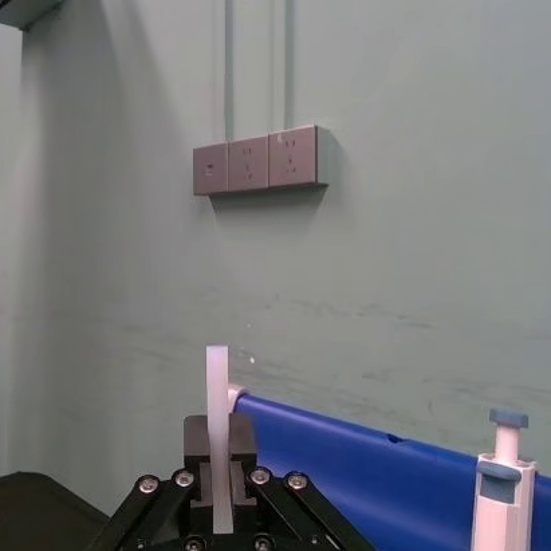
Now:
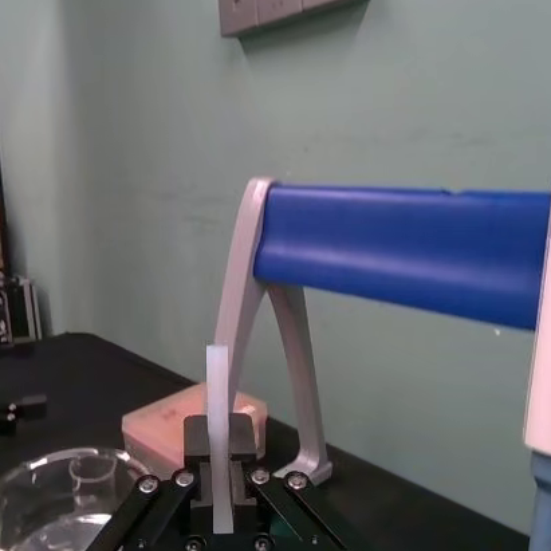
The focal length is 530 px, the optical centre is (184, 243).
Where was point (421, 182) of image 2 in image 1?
[370, 354]
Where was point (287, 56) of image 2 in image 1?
[253, 221]
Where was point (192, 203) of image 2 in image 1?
[154, 339]
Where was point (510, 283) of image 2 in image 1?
[445, 537]
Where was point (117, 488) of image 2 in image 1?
out of view
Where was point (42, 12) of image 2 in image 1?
[24, 137]
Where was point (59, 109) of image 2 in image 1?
[31, 228]
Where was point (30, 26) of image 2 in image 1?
[11, 147]
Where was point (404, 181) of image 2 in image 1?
[355, 350]
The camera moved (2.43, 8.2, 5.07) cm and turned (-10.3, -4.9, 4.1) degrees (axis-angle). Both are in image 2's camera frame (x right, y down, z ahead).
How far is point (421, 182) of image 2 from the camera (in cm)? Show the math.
Match in image 1: (370, 354)
Lens distortion: small
With the camera's turn undone = (370, 354) rotated by (10.3, 4.9, -4.1) degrees = (423, 244)
Shift in y = 244 − 182 = 62 px
Pixels from centre = 244 − 243 = 1 px
Depth = (focal length × move down − pixels from centre × move ahead) ÷ shift = (530 × 8.2 − 1 × 5.07) ÷ 62 = (4346 − 5.07) ÷ 62 = 4340.93 ÷ 62 = 70.0 cm
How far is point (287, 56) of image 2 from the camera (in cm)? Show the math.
Match in image 1: (253, 221)
Lens distortion: small
With the camera's turn undone = (253, 221) rotated by (10.3, 4.9, -4.1) degrees = (297, 116)
Shift in y = 116 − 56 = 60 px
Pixels from centre = 116 − 243 = -127 px
Depth = (focal length × move down − pixels from centre × move ahead) ÷ shift = (530 × 8.2 − (-127) × 5.07) ÷ 60 = (4346 − (-643.89)) ÷ 60 = 4989.89 ÷ 60 = 83.2 cm
